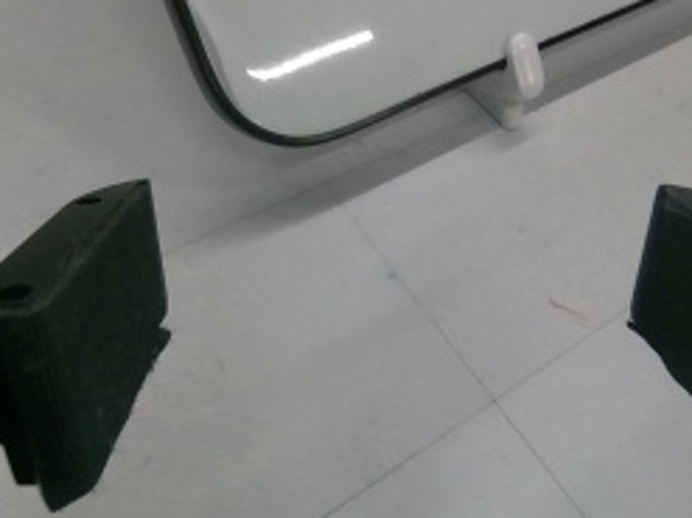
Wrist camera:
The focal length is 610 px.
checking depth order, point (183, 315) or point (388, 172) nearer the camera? Of point (183, 315) and point (388, 172), the one in front from the camera's view is point (183, 315).
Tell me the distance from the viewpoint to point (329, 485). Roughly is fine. The camera depth at point (329, 485) is 16 centimeters.
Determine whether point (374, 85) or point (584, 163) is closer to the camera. Looking at point (374, 85) and point (584, 163), what sits nearer the lens is point (374, 85).
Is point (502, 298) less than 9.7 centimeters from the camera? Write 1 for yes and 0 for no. 0
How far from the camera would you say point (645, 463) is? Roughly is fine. Judging by eye, point (645, 463) is 17 centimeters from the camera.
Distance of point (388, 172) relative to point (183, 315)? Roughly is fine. The direct distance between point (183, 315) and point (388, 172) works out to 9 centimeters.
